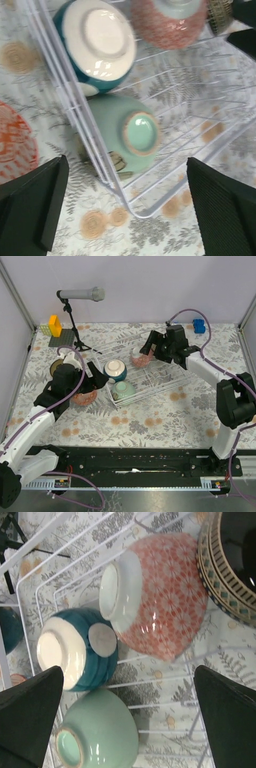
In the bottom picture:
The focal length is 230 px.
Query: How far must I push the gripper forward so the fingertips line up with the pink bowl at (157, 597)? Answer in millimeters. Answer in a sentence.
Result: Along the gripper's pointing direction, the pink bowl at (157, 597) lies ahead of the fingertips by 49 mm.
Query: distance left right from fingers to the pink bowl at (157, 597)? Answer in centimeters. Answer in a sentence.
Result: To line the gripper up with the pink bowl at (157, 597), it needs to move 2.1 cm right.
